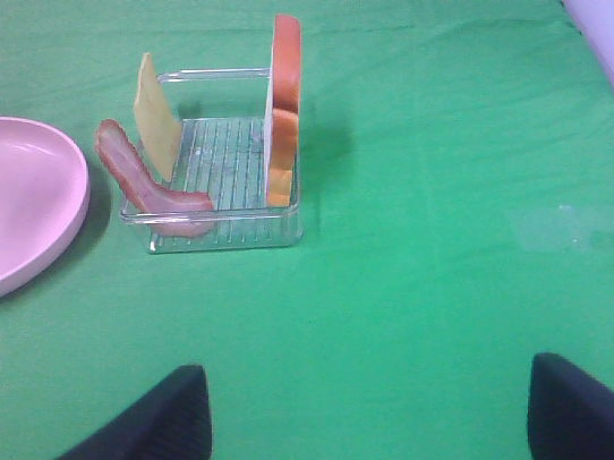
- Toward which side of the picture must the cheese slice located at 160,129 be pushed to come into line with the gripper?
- right
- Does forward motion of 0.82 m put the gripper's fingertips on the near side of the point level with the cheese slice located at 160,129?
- no
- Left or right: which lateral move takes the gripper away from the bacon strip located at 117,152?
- right
